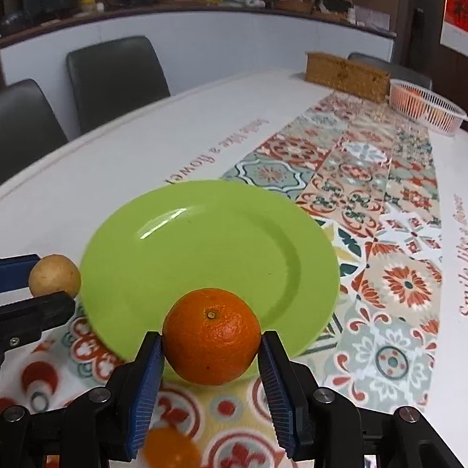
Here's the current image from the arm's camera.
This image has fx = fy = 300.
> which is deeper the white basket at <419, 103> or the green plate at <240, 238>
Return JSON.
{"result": "white basket"}
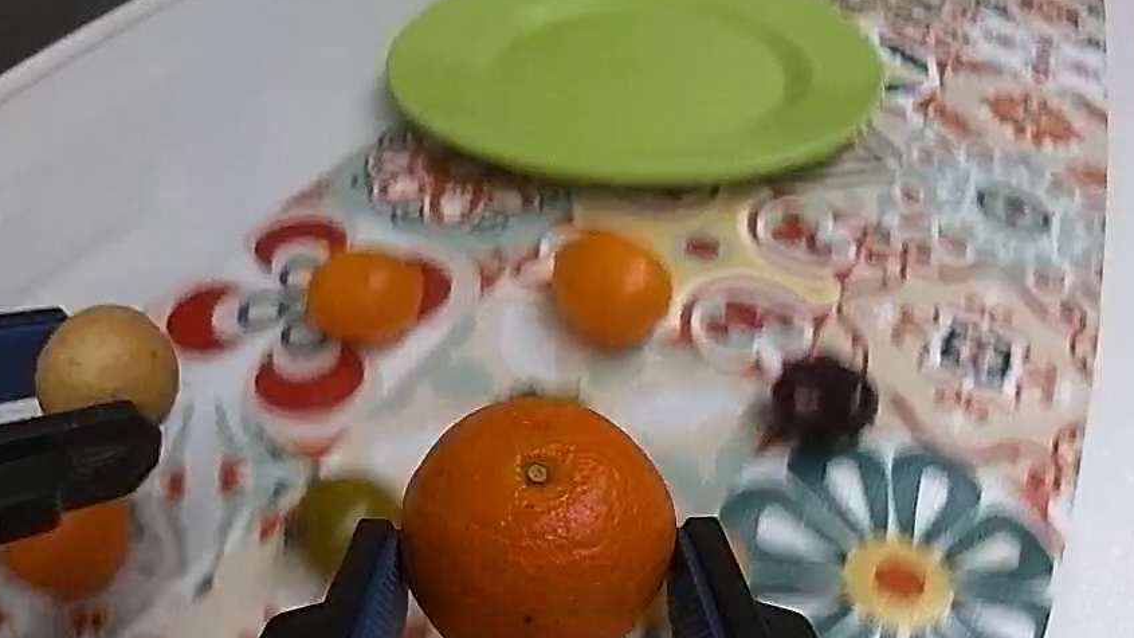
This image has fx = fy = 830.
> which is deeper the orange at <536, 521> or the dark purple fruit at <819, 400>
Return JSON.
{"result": "dark purple fruit"}
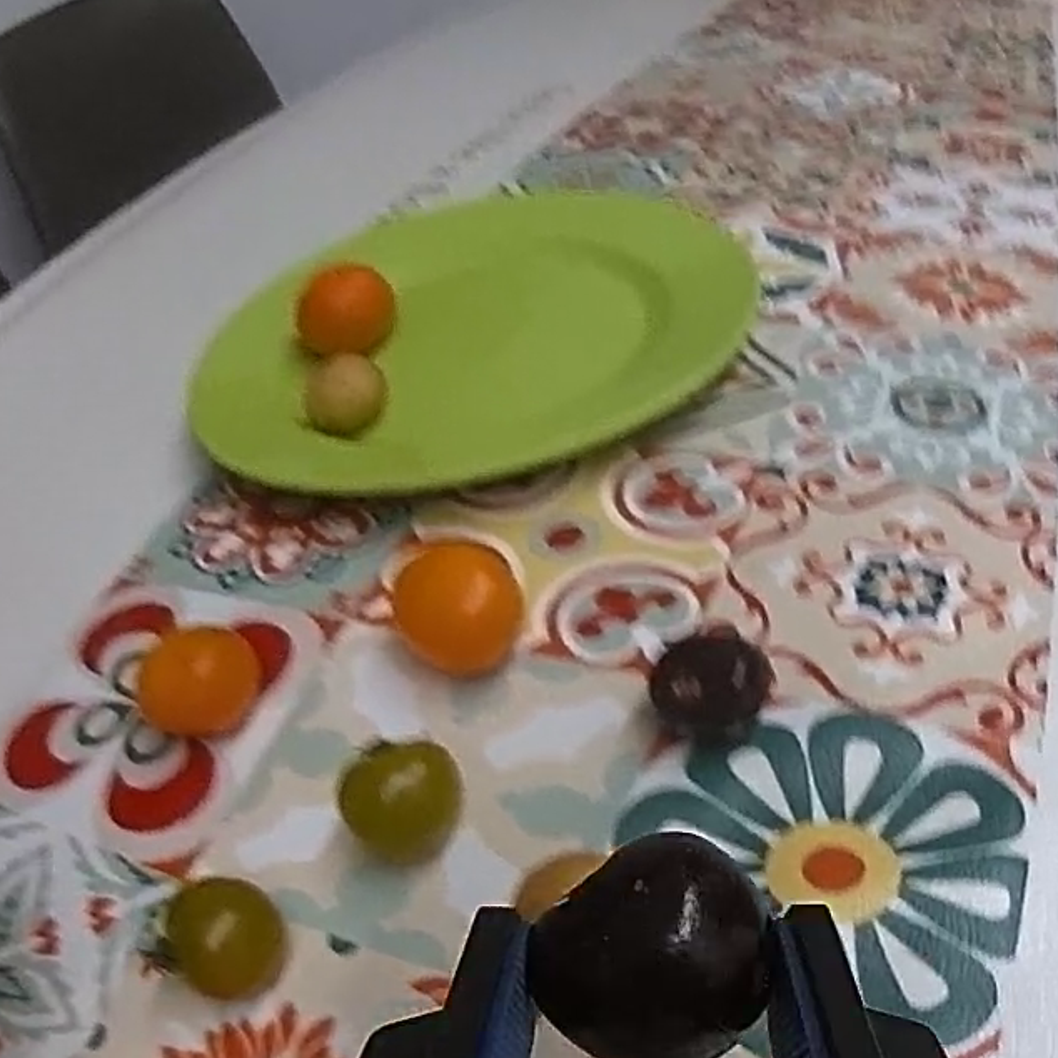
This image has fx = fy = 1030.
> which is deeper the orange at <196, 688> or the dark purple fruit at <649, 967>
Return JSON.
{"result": "orange"}
